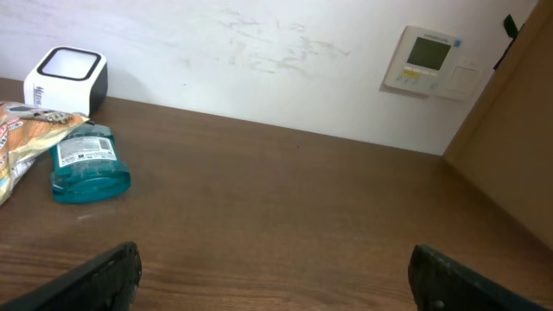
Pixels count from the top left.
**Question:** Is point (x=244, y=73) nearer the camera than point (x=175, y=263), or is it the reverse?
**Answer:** Point (x=175, y=263)

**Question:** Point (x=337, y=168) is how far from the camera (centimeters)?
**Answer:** About 53.7 cm

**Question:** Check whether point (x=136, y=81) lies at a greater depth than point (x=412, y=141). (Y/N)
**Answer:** N

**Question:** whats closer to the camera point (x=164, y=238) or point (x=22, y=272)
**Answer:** Point (x=22, y=272)

